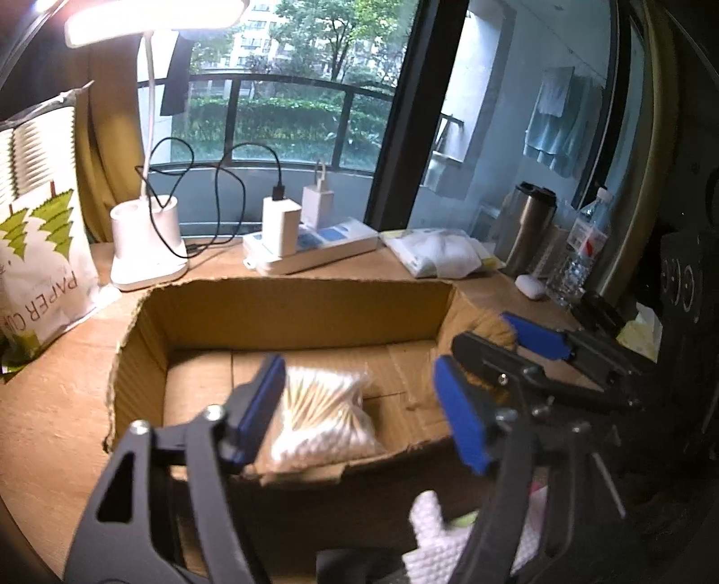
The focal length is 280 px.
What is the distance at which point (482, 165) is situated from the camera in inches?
72.38

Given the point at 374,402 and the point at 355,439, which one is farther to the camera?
the point at 374,402

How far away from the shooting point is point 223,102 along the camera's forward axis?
1.126 feet

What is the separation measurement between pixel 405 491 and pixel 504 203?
48.3 cm

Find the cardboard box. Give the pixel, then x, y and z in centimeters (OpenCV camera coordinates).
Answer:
[287,310], at (-5.3, 1.6, 20.7)

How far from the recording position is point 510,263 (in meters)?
0.438

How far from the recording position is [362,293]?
0.220 metres

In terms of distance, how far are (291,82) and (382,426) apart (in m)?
0.507

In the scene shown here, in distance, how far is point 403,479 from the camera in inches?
6.10

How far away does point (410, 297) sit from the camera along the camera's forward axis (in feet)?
0.779

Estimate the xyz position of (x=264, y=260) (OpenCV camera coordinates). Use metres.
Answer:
(-0.102, -0.033, 0.295)

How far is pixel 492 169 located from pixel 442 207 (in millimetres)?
515

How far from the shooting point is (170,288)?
163mm

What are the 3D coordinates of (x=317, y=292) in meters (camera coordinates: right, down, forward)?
(-0.030, 0.002, 0.207)

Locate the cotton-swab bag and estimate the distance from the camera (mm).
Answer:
[321, 416], 150 mm

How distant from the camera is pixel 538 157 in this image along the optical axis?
4.492 ft

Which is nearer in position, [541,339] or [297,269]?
[541,339]

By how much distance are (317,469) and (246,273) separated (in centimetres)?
25.7

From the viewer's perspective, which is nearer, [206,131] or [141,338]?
[141,338]

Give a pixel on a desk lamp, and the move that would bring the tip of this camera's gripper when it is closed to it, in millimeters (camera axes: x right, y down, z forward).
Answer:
(148, 243), offset (-241, -89, 119)
